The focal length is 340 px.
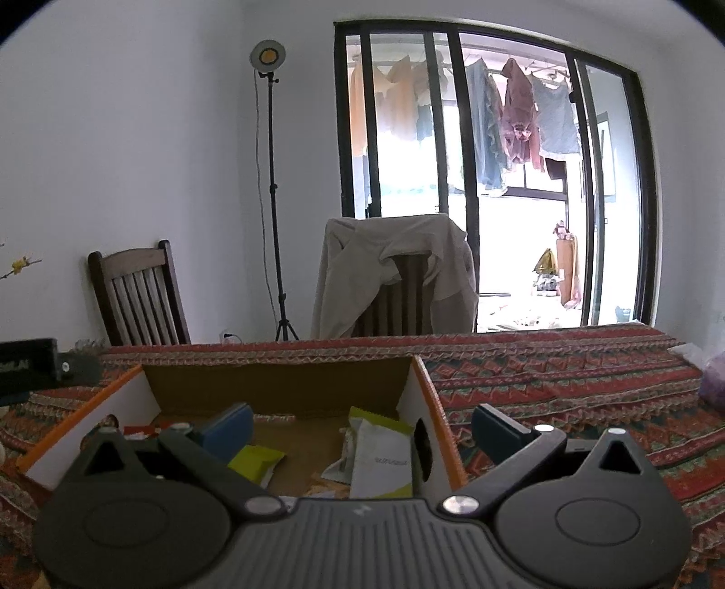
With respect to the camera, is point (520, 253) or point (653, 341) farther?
point (520, 253)

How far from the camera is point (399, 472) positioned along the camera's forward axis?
0.22 meters

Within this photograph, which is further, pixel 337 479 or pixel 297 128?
pixel 297 128

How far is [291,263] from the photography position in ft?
6.01

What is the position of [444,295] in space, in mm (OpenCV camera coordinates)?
(265, -105, 1084)

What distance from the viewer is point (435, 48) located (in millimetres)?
1566

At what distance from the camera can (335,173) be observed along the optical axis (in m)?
1.77

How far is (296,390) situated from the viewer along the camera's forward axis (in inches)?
13.91

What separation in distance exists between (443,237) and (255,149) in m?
1.28

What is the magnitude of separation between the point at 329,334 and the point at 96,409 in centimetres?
91.6

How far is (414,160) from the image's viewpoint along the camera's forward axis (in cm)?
185.9

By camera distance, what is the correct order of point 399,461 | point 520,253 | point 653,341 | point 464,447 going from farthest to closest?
1. point 520,253
2. point 653,341
3. point 464,447
4. point 399,461

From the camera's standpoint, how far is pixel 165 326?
1.01 m

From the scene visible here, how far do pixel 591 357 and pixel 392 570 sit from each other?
0.55 m

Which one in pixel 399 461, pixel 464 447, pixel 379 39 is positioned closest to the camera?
pixel 399 461

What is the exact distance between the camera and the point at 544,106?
2.16 m

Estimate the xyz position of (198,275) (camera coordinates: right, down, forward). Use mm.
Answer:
(-724, -225, 1342)

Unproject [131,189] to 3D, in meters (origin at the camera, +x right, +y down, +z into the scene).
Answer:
(-0.757, -0.448, 0.838)

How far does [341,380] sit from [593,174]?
2.36 meters

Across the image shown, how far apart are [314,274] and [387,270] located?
84.1cm

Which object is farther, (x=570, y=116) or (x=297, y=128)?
(x=570, y=116)

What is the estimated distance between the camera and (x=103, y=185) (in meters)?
0.70

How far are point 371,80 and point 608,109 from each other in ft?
6.75
